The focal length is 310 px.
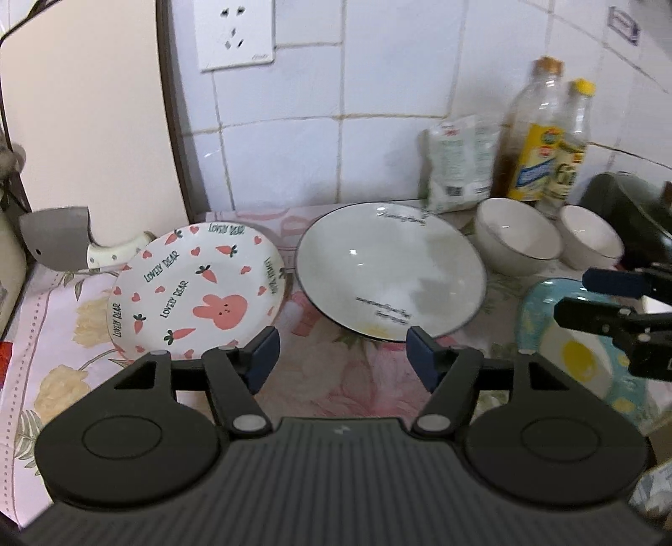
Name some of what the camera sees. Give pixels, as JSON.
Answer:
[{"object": "floral pink tablecloth", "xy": [59, 378]}]

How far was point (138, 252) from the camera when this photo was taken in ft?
1.06

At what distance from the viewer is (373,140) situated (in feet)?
1.31

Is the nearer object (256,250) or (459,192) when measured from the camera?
(256,250)

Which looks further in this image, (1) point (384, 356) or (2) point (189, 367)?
(1) point (384, 356)

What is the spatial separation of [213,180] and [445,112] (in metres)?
0.33

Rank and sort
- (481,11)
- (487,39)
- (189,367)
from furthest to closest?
(487,39), (481,11), (189,367)

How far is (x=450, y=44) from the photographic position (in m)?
0.31

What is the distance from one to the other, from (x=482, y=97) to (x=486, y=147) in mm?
74

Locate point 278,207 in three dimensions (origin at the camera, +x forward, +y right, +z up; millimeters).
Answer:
(438, -85, 74)

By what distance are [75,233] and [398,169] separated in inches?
18.71

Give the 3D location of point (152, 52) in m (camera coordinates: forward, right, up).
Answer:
(0.232, -0.196, 0.219)

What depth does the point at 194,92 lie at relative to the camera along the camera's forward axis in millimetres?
306

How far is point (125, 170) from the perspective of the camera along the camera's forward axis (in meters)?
0.30

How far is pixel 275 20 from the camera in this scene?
267mm

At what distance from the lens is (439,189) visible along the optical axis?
1.369 feet

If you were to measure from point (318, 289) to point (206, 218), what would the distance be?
8.26 inches

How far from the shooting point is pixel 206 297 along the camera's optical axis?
315 mm
